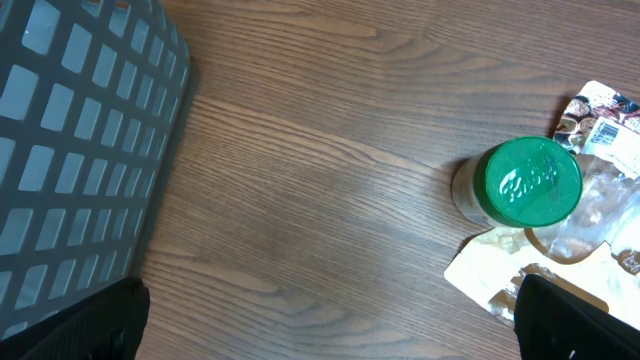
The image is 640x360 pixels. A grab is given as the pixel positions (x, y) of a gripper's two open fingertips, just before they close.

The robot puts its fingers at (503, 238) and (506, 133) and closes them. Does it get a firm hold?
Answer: Yes

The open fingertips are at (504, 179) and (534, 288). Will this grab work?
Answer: No

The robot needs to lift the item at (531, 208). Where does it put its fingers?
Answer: [[496, 133], [528, 241]]

